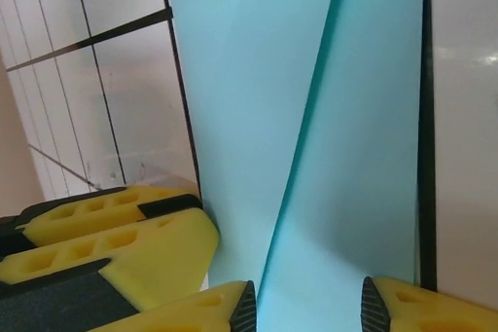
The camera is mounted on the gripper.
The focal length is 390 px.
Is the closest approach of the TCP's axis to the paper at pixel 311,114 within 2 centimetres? No.
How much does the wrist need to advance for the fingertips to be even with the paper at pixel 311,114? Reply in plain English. 2.2 centimetres or so.
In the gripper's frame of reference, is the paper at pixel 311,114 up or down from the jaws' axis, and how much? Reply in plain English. Move the gripper 3.9 centimetres up.
